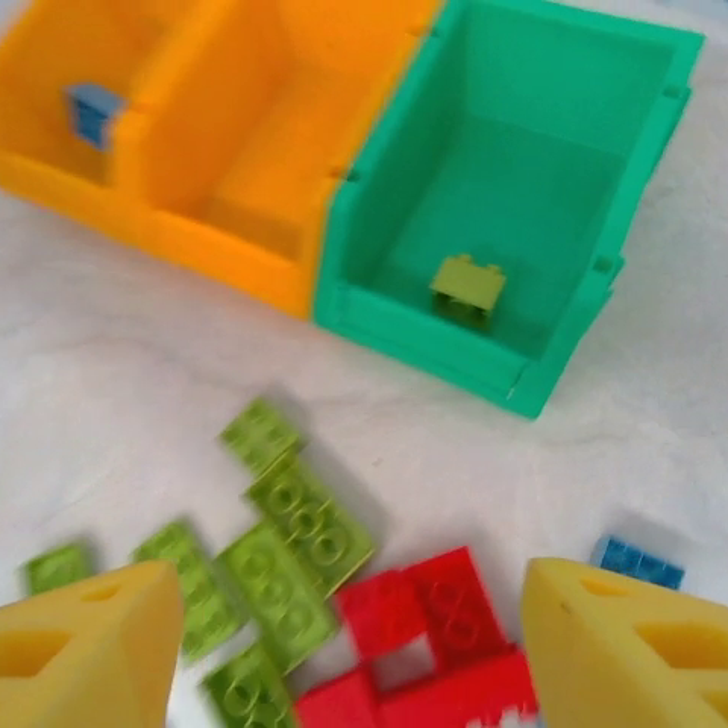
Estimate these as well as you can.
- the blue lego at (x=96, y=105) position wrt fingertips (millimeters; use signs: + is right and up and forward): [-157, 55, 339]
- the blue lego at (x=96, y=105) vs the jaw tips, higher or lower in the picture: higher
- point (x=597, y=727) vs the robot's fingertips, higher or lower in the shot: lower
